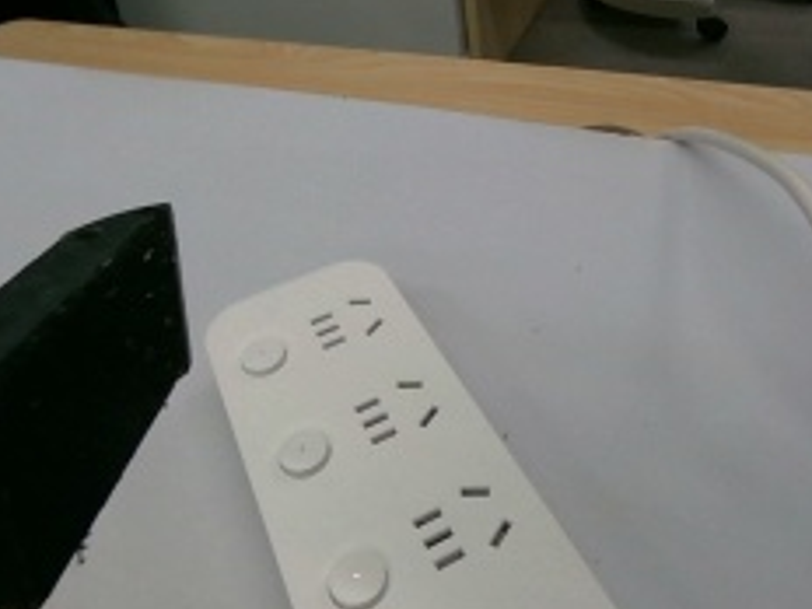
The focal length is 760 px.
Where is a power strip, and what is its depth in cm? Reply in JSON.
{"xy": [414, 530], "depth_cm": 19.2}
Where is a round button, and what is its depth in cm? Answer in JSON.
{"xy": [358, 575], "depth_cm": 18.3}
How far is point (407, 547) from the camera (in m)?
0.19
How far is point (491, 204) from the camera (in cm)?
34.6
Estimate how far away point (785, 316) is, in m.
0.28
